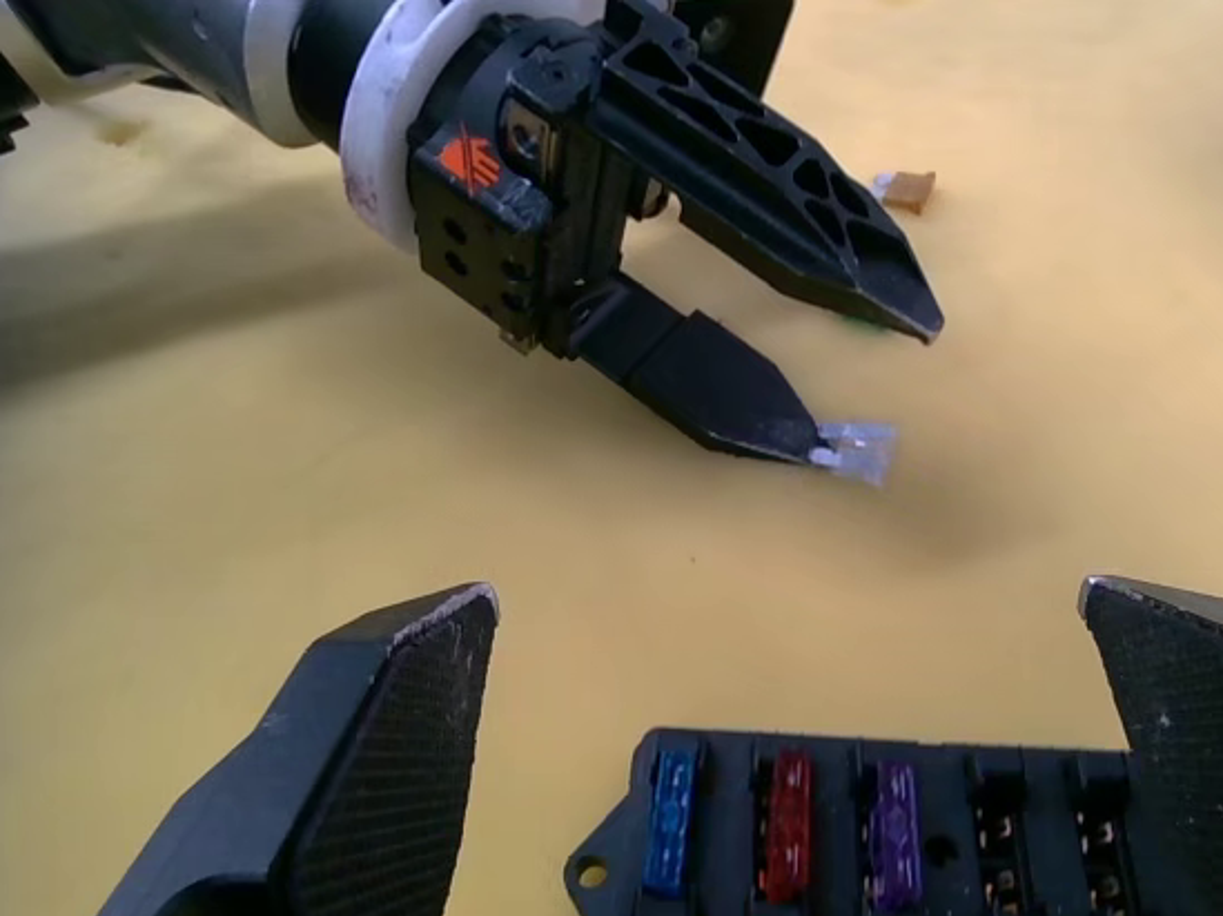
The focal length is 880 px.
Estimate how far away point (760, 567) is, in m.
0.19
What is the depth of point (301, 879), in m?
0.06
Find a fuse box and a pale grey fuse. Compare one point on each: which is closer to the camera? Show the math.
Fuse box: at (892, 883), depth ≈ 11.8 cm
Pale grey fuse: at (858, 455), depth ≈ 20.5 cm
Compare the depths: 11.8 < 20.5
Closer: fuse box
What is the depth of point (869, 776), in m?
0.13
